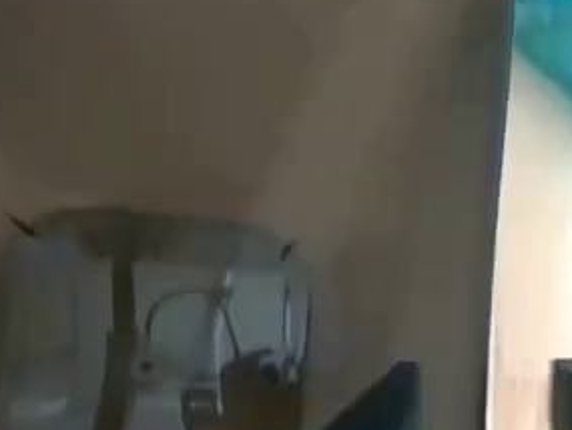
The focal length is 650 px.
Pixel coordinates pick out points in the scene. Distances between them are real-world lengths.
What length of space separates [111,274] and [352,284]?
0.118 metres

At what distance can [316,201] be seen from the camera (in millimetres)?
338

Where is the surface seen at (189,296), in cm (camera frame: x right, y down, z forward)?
(-4.6, 4.1, 33.9)

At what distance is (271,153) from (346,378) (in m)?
0.119

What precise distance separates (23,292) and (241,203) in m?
0.111

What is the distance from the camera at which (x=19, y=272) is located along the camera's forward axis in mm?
344

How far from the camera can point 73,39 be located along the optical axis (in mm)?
317

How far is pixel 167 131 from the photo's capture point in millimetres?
340

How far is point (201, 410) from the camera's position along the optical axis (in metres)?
0.324

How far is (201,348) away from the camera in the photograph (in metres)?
0.332

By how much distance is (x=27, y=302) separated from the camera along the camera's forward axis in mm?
339

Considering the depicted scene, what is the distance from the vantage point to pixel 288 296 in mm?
341

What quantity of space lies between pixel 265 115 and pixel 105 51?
0.244ft

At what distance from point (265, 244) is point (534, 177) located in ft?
0.519

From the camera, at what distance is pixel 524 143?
366 mm

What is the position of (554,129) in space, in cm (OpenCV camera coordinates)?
(15.9, -5.2, 36.9)

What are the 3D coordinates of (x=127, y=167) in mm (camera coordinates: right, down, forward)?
(-76, -23, 351)

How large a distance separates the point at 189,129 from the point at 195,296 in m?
0.082
